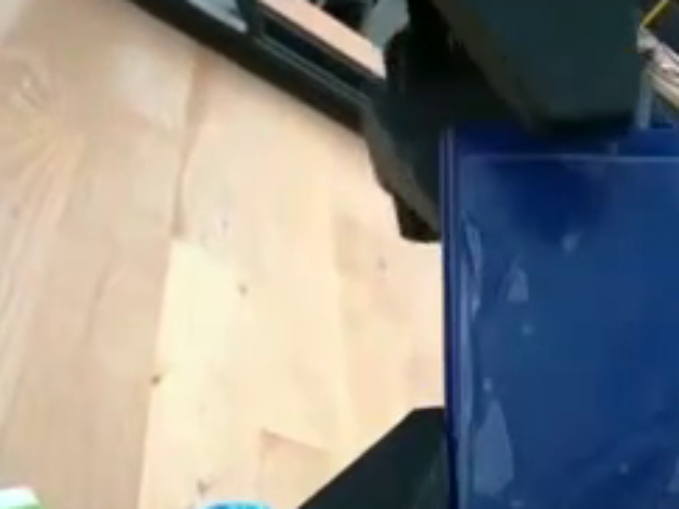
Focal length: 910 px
The spot at pixel (456,392) vs the spot at pixel (171,107), which is nearer the lens?
A. the spot at pixel (171,107)
B. the spot at pixel (456,392)
B. the spot at pixel (456,392)
What's the additional depth of the spot at pixel (238,236) compared with the spot at pixel (509,163)?
A. 521 millimeters
B. 351 millimeters
B. 351 millimeters
How far is the spot at pixel (171,107) from the spot at pixel (537,213)?
A. 694 millimeters
B. 424 millimeters
C. 1136 millimeters
B. 424 millimeters
how far is it the spot at pixel (456,392) to the spot at pixel (180,278)
A. 636 millimeters
B. 321 millimeters
C. 452 millimeters
B. 321 millimeters
camera distance: the spot at pixel (537,213) less than the spot at pixel (381,376)?
A. No
B. Yes
B. Yes
Where along the depth axis is the spot at pixel (180,278), counting from the camera?
A. 249 millimeters
B. 152 millimeters
C. 409 millimeters
C. 409 millimeters
What's the length of the vector from the spot at pixel (381,376) to the spot at pixel (238,236)?
A. 96 millimeters
B. 62 millimeters
A. 96 millimeters
